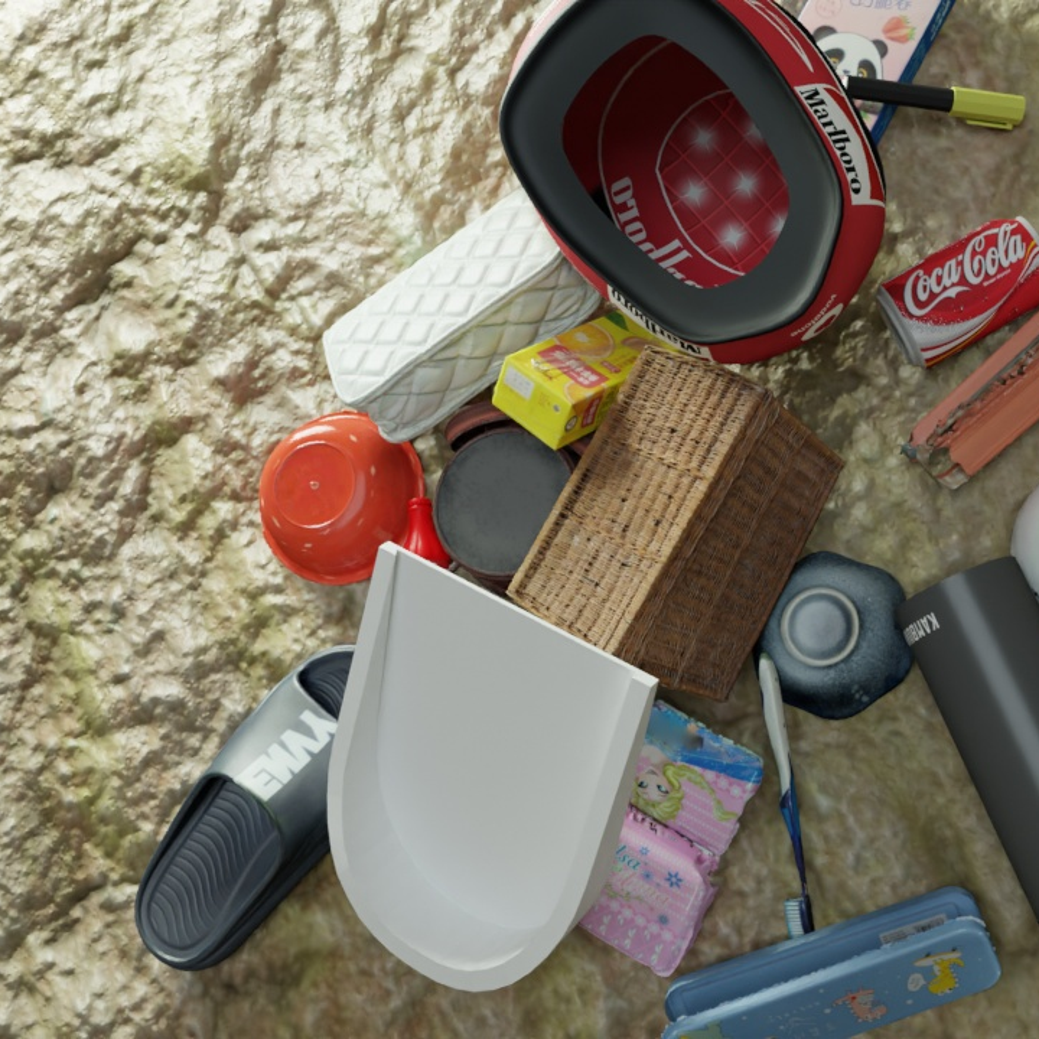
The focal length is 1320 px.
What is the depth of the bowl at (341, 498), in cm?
94.7
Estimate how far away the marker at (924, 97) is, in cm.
89.3
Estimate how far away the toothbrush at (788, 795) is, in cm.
83.4
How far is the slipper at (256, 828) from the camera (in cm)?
89.9
